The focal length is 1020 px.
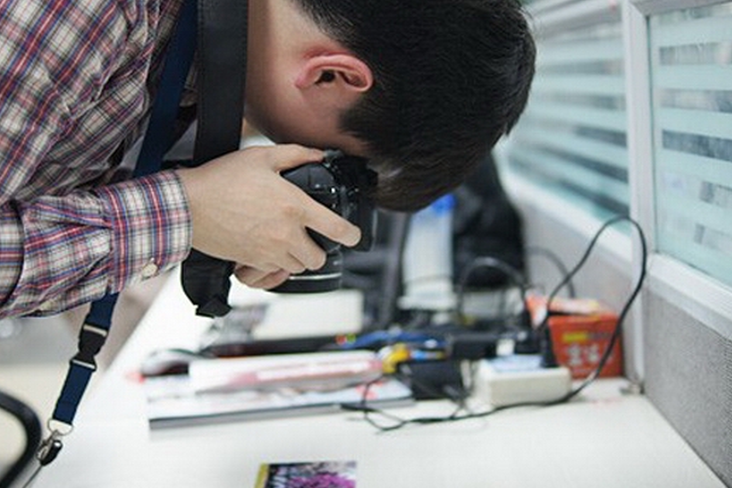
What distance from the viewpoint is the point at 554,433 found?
1120mm

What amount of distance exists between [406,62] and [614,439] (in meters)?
0.47

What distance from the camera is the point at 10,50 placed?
2.43ft

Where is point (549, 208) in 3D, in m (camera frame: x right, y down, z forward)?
(0.35, -0.07, 1.92)

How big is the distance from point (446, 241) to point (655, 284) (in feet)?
3.44

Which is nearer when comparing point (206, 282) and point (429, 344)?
point (206, 282)

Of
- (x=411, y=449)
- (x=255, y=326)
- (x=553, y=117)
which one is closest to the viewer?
(x=411, y=449)

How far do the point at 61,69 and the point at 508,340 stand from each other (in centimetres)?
81

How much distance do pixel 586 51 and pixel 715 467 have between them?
901mm

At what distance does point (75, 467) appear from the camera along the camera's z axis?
1.07 meters

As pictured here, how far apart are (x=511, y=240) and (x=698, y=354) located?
1115 millimetres

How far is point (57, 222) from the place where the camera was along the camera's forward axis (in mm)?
827

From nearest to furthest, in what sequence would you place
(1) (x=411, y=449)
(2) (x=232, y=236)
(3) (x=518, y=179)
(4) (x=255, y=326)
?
(2) (x=232, y=236) → (1) (x=411, y=449) → (4) (x=255, y=326) → (3) (x=518, y=179)

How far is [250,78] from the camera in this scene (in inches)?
37.6

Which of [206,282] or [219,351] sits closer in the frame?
[206,282]

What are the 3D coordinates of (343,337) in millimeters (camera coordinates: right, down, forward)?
(-33, 138, 1491)

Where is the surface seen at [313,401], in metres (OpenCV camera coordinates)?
(-0.06, 0.19, 1.23)

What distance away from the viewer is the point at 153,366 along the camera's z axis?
4.53ft

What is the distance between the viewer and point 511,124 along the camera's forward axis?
1.03m

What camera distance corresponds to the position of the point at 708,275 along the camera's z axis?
1.07 metres

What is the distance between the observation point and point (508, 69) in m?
0.96

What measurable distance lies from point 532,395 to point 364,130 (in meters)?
0.43

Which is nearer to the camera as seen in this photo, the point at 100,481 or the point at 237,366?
the point at 100,481
